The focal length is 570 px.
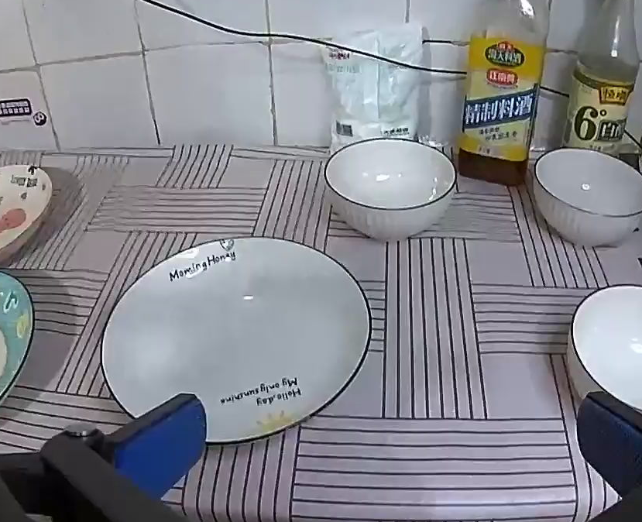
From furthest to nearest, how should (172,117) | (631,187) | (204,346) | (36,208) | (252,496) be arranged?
(172,117) > (36,208) > (631,187) > (204,346) > (252,496)

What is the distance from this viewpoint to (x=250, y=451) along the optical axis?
37.1 cm

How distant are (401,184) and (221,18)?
273 millimetres

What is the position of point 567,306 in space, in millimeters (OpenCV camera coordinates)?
(206, 38, 455)

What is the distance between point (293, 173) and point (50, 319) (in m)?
0.30

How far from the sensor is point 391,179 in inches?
22.00

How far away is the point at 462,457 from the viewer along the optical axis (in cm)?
35.8

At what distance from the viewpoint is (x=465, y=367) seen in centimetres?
41.6

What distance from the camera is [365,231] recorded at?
1.679 ft

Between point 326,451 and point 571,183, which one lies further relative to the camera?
point 571,183

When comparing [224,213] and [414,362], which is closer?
[414,362]

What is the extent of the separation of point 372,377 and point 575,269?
22.3 centimetres

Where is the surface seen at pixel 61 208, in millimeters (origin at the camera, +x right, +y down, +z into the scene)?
(-296, -59, 609)

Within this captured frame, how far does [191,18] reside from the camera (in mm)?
592

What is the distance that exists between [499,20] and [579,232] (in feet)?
0.71

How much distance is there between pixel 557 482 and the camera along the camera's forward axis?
1.105 feet

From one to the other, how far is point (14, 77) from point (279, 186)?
15.44 inches

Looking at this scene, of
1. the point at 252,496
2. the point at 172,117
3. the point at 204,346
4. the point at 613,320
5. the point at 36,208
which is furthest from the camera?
the point at 172,117

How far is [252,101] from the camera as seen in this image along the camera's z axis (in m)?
0.65

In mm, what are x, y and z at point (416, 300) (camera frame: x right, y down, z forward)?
(78, 32, 472)

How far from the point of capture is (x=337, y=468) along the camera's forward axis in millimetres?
359

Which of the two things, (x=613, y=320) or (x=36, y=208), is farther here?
(x=36, y=208)

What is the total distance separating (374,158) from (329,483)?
1.058 feet
